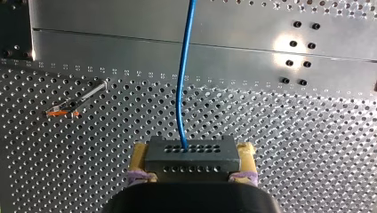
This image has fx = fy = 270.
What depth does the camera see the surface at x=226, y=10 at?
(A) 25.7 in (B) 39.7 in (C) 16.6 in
C
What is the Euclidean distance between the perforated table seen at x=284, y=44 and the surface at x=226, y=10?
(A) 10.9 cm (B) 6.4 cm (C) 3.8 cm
A
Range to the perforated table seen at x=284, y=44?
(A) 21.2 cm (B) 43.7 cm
B
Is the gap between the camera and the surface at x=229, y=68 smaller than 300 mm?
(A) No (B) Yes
A
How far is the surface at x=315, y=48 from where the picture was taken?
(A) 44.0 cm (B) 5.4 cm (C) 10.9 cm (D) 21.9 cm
A
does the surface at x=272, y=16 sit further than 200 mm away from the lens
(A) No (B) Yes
B
